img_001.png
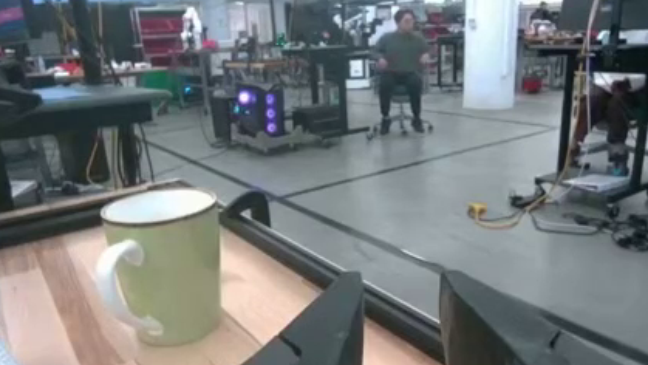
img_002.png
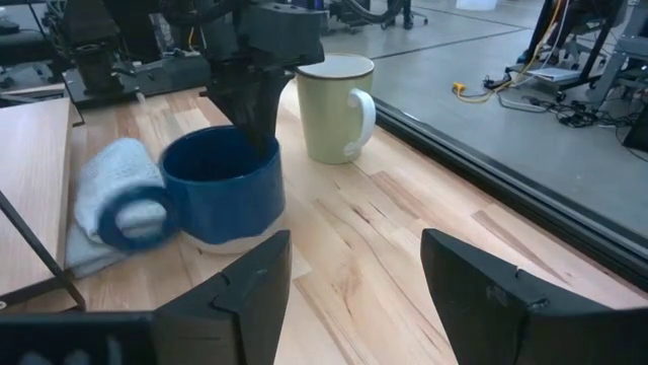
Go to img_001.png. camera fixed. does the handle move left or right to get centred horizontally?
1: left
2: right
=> 2
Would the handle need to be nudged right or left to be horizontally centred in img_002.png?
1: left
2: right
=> 2
